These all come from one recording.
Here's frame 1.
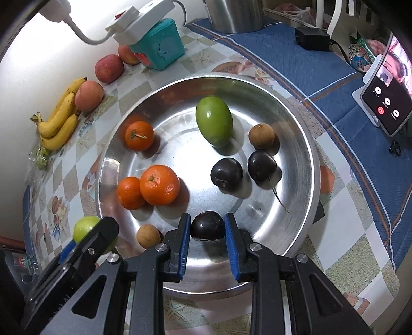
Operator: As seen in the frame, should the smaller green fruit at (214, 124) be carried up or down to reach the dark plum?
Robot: down
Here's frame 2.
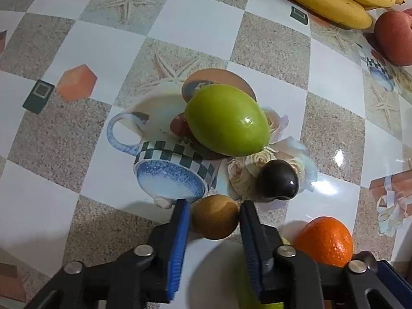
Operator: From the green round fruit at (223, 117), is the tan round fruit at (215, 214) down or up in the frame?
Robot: down
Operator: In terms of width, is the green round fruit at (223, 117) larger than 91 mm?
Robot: nope
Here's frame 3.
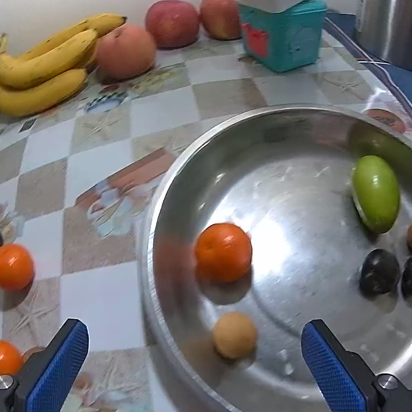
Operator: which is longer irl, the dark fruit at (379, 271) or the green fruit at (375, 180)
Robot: the green fruit
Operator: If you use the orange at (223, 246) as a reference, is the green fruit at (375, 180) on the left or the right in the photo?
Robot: right
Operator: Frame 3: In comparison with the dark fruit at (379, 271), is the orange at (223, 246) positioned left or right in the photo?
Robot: left
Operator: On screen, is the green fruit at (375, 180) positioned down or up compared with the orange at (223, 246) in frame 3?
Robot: up
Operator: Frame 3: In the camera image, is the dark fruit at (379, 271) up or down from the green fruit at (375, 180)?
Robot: down
